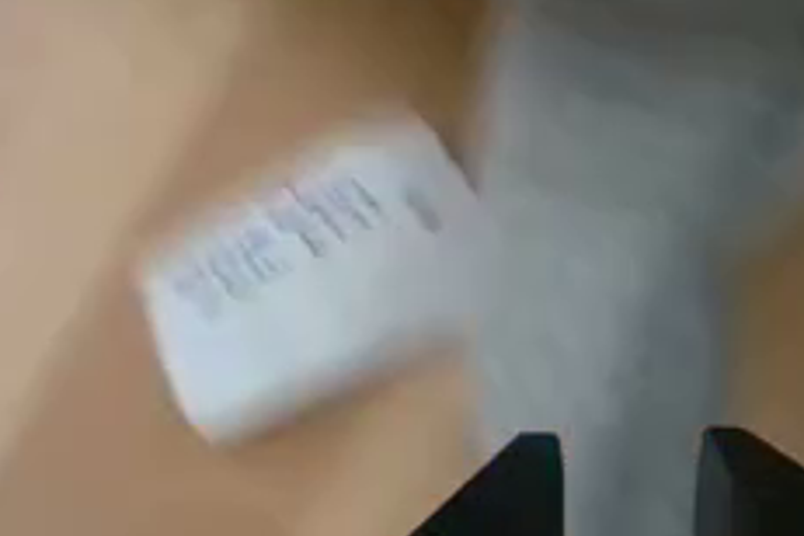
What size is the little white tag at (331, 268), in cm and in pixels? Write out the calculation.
Actual span: about 5.2 cm
Edges: (157, 351), (479, 200)
Span in pixels = sqrt((479 - 157)^2 + (351 - 200)^2) = 356 px
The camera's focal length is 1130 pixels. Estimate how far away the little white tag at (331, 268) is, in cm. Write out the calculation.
Depth = focal length * actual span / span in pixels = 1130 * 5.2 / 356 = 16.5 cm
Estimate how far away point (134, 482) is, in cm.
16.0
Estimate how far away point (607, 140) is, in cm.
16.2
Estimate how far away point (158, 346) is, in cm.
16.6
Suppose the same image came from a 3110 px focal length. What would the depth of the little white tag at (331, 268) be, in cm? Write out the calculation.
Depth = focal length * actual span / span in pixels = 3110 * 5.2 / 356 = 45.4 cm
